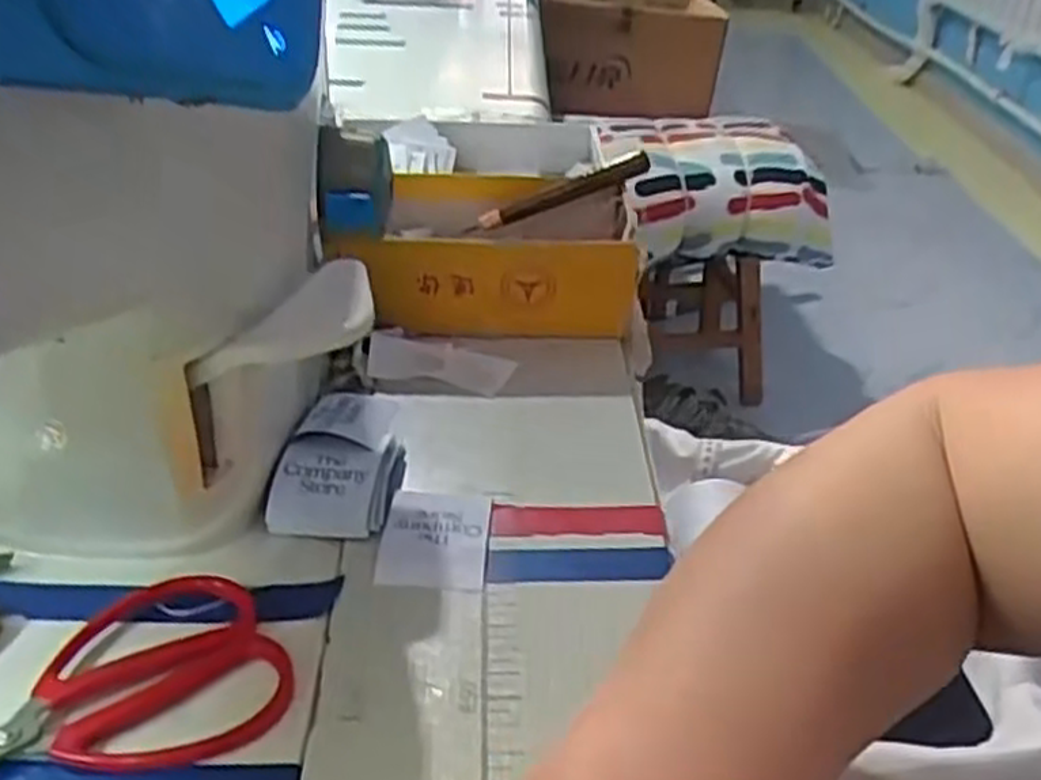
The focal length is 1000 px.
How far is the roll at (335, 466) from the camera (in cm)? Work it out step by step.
Opposite edges: (334, 392), (334, 538)
Real size ≈ 5.7 cm
Size in the image = 538 - 392 = 146 px
Depth = focal length * real size / size in the image = 1000 * 5.7 / 146 = 39.0 cm
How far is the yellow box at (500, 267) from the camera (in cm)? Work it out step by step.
Opposite edges: (324, 251), (639, 259)
Real size ≈ 16.0 cm
Size in the image = sqrt((639 - 324)^2 + (259 - 251)^2) = 315 px
Depth = focal length * real size / size in the image = 1000 * 16.0 / 315 = 50.8 cm
